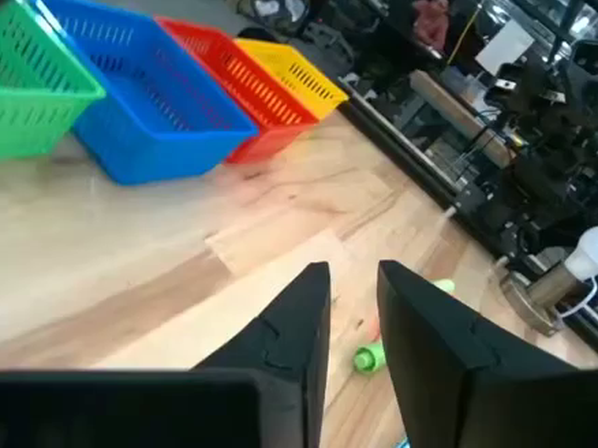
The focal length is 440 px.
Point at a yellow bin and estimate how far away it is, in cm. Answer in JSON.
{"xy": [301, 77], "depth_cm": 62.7}
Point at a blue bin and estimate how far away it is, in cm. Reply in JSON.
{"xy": [137, 141], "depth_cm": 26.9}
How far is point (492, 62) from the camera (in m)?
2.254
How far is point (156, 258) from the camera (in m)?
0.270
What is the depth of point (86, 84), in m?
0.263
